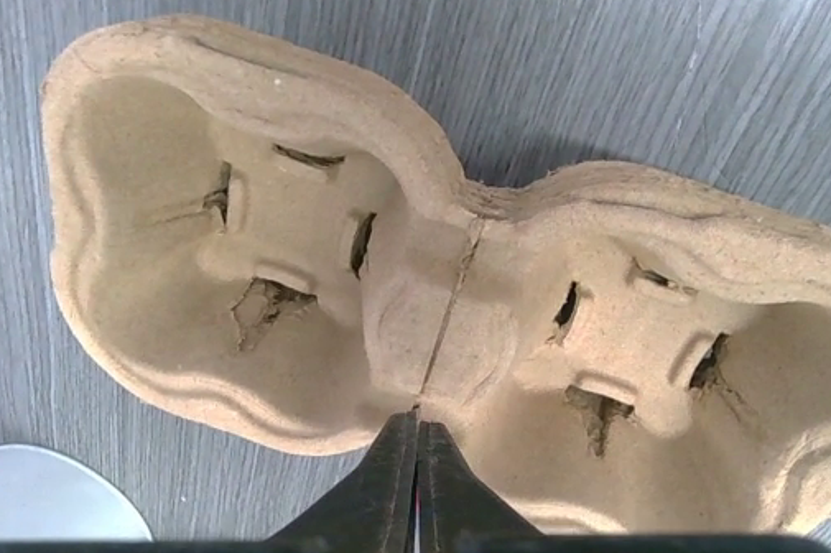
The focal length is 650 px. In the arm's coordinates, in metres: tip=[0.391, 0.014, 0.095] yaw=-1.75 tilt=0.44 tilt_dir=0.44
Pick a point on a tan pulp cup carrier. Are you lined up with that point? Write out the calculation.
Tan pulp cup carrier: pixel (474, 331)
Going straight down, the gripper lands at: (431, 407)
Error right in the image ≈ 0.010 m
Error up in the image ≈ 0.022 m
Image right, in the arm's axes = (cos(yaw), sin(yaw)) = (cos(-1.75), sin(-1.75)) = (-0.178, -0.984)
Image up, in the arm's axes = (-sin(yaw), cos(yaw)) = (0.984, -0.178)
Move = error right * image right + error up * image up = 0.010 * (-0.178, -0.984) + 0.022 * (0.984, -0.178) = (0.020, -0.014) m
Target = tip + move = (0.391, 0.014) + (0.020, -0.014) = (0.411, 0.000) m
Distance to move = sqrt(0.020^2 + (-0.014)^2) = 0.024 m
Lined up (within 0.02 m)? 0.024 >= 0.02, so no
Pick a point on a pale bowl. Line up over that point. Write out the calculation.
Pale bowl: pixel (15, 496)
Going straight down, the gripper lands at: (431, 407)
Error right in the image ≈ -0.198 m
Error up in the image ≈ -0.103 m
Image right, in the arm's axes = (cos(yaw), sin(yaw)) = (cos(-1.75), sin(-1.75)) = (-0.178, -0.984)
Image up, in the arm's axes = (-sin(yaw), cos(yaw)) = (0.984, -0.178)
Move = error right * image right + error up * image up = -0.198 * (-0.178, -0.984) + (-0.103) * (0.984, -0.178) = (-0.066, 0.213) m
Target = tip + move = (0.391, 0.014) + (-0.066, 0.213) = (0.325, 0.227) m
Distance to move = sqrt((-0.066)^2 + 0.213^2) = 0.223 m
Lined up already (within 0.02 m)? 0.223 >= 0.02, so no
